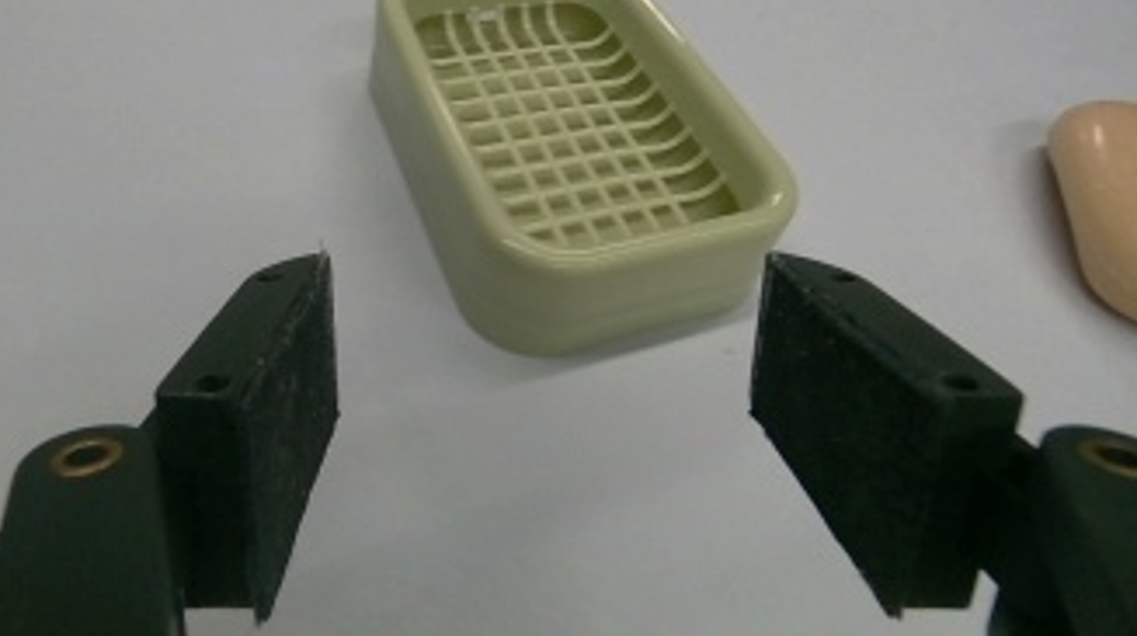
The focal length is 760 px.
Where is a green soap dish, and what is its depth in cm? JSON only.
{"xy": [603, 182], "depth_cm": 20.1}
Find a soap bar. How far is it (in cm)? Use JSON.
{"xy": [1124, 147], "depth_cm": 22.7}
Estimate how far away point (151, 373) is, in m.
0.168
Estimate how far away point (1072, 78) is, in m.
0.291
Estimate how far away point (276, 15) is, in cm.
25.6
